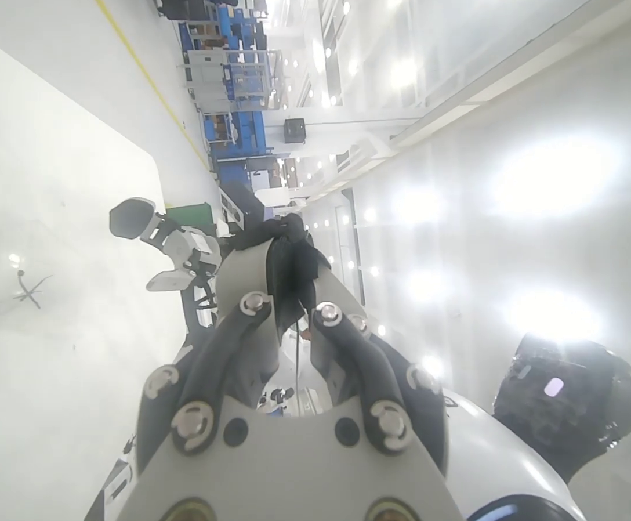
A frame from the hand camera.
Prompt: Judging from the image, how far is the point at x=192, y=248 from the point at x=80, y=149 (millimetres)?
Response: Best guess: 322 mm.

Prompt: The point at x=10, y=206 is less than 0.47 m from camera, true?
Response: Yes.

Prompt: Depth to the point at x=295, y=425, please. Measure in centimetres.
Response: I'd say 6.2 cm.

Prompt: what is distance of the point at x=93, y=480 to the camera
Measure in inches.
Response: Estimated at 14.0 in.

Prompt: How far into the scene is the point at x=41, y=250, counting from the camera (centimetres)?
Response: 31.0 cm from the camera.

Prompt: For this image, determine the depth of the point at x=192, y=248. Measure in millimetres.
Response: Roughly 317 mm.

